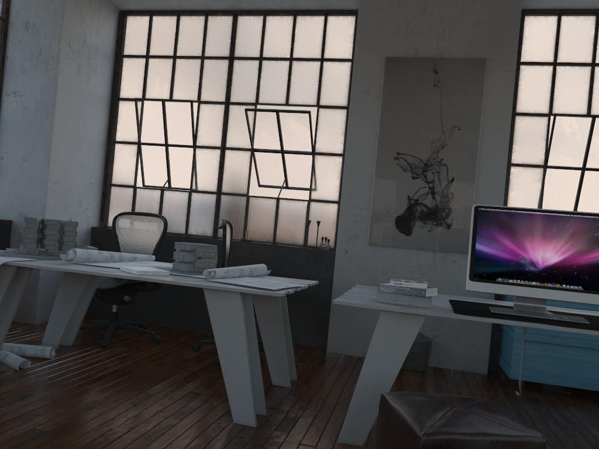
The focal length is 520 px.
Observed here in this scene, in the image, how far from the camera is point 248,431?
258 cm

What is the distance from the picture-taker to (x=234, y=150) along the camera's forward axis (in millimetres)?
5140

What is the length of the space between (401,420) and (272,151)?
11.8 ft

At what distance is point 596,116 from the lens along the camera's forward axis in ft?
14.1

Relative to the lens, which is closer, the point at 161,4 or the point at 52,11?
the point at 52,11

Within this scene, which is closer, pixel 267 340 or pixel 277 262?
pixel 267 340

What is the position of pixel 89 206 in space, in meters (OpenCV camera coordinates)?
(-2.11, -0.33, 5.22)

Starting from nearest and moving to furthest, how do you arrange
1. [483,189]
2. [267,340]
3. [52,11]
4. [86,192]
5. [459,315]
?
1. [459,315]
2. [267,340]
3. [483,189]
4. [52,11]
5. [86,192]

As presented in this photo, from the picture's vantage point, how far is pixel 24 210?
4646 millimetres

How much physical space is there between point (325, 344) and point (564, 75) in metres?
3.16

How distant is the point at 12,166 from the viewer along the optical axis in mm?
4682

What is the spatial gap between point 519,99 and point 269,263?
8.80 ft

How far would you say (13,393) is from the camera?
2.81 m

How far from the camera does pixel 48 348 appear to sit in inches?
139

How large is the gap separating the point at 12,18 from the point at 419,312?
15.0 ft

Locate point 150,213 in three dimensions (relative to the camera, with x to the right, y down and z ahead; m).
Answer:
(-1.31, -0.22, 4.57)

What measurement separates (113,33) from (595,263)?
4.90 meters

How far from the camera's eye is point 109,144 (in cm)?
540

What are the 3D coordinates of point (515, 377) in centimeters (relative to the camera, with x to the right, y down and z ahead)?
(161, 103, 385)

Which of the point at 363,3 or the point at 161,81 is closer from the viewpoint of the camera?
the point at 363,3

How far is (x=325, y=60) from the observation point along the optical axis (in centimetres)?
495

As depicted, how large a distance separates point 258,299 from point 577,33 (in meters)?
3.62

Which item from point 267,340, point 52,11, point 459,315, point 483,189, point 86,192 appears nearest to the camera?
point 459,315
